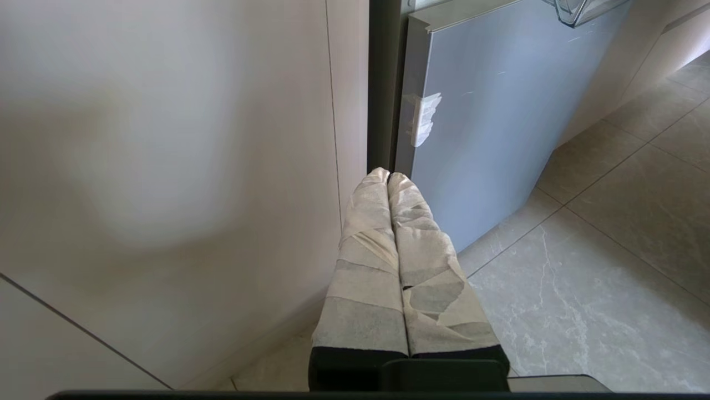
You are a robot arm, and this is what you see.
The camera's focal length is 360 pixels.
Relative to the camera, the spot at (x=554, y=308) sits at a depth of 1.056 metres.
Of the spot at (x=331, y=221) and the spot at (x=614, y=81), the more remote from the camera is the spot at (x=614, y=81).
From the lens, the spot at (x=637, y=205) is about 1.300 metres away.
